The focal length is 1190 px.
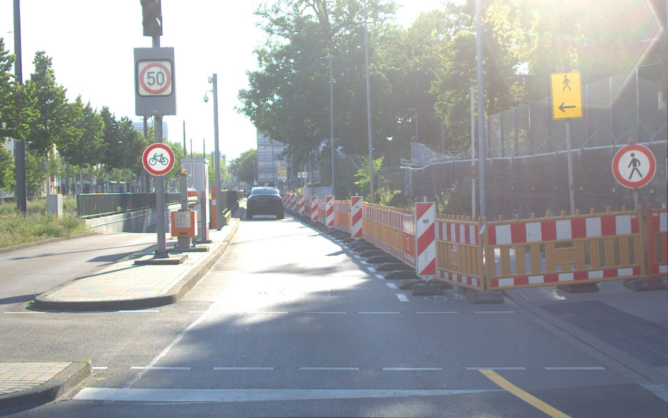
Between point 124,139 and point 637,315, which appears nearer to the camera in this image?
point 637,315

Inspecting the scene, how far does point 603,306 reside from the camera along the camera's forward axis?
15223mm

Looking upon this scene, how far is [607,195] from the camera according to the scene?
2448 cm

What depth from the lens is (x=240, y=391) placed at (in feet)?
29.9

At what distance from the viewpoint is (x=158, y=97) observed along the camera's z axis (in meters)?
21.8

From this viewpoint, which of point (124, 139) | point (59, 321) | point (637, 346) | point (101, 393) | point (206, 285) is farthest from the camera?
point (124, 139)

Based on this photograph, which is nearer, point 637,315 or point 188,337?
point 188,337

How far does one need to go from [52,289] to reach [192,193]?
12536mm

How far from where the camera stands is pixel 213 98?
40297mm

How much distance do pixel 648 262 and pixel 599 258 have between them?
8.61 feet

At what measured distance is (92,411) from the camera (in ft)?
26.8

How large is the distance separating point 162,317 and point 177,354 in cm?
319

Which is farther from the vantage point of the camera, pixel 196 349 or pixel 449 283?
pixel 449 283

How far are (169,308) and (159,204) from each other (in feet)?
201

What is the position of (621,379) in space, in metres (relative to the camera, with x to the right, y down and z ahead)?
(2.37, 1.42, 9.76)

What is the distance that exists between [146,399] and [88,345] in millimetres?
3127

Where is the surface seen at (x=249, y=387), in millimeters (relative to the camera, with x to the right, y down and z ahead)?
(-632, 1405, 9231)

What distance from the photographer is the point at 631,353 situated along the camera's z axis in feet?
36.5

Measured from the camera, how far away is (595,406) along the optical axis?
8537mm

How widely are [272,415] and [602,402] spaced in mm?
2435

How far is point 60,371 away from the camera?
365 inches

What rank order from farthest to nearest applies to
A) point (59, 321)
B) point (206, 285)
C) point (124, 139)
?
1. point (124, 139)
2. point (206, 285)
3. point (59, 321)

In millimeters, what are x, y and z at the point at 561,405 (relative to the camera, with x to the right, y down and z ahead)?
(1628, 1412, 8438)
